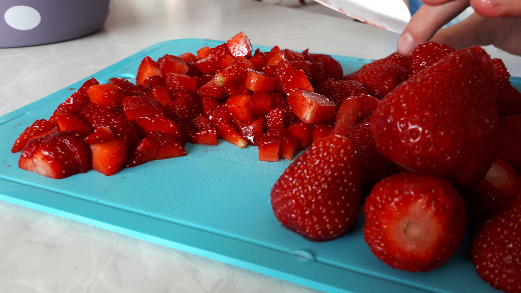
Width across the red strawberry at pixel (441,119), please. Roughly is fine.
38 millimetres

